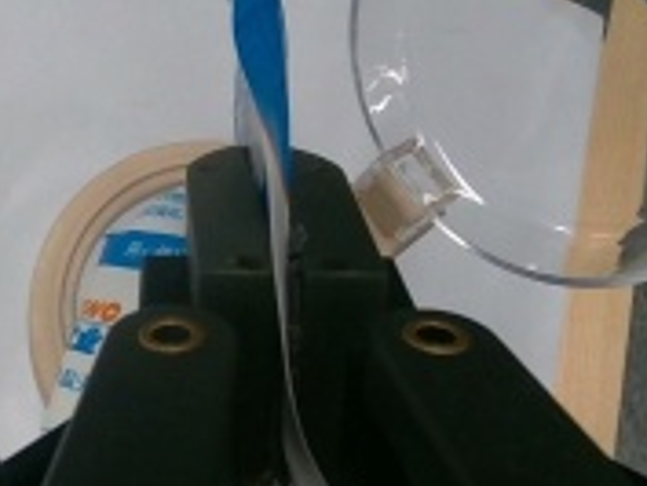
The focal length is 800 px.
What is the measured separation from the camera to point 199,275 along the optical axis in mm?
88

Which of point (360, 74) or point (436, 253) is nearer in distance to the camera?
point (360, 74)

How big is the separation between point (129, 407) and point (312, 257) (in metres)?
0.03

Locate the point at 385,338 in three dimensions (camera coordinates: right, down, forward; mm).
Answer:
(6, 9, 79)

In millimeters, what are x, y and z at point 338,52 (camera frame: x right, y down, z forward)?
(5, -75, 316)

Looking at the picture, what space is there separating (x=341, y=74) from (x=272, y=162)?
0.22 m

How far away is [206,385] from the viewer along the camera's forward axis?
71 mm

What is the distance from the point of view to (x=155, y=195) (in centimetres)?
17.3

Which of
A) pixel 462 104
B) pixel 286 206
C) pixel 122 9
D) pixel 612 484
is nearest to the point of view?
pixel 612 484

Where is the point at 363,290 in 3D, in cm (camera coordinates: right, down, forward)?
(0.4, 0.5, 9.0)

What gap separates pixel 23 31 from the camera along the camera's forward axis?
27.5cm

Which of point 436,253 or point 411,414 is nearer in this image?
point 411,414

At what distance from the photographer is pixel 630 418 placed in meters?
1.11

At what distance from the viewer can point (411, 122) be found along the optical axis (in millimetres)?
173

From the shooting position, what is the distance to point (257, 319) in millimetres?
88

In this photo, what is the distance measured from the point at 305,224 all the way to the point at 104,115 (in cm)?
19.4

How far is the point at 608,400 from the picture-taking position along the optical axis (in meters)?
0.31

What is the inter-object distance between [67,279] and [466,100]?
0.305 feet

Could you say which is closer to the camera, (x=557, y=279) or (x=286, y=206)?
(x=286, y=206)

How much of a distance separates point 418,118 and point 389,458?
0.361 feet

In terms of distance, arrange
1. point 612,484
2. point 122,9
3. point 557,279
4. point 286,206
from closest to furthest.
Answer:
point 612,484
point 286,206
point 557,279
point 122,9

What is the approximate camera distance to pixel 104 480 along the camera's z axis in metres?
0.06
